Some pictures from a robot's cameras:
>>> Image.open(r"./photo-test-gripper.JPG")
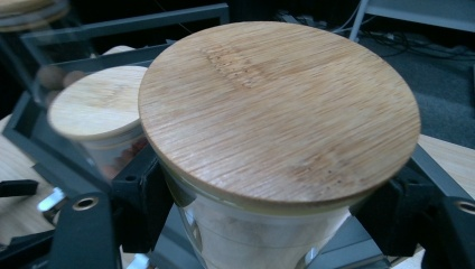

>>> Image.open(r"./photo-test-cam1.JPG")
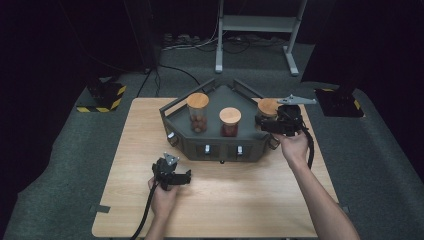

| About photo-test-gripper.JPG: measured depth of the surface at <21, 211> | 33.4 centimetres |
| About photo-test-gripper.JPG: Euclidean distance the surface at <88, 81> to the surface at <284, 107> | 15.0 centimetres |
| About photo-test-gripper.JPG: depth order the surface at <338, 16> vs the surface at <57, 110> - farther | the surface at <338, 16> |
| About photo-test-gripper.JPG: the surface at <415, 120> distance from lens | 6.1 centimetres |
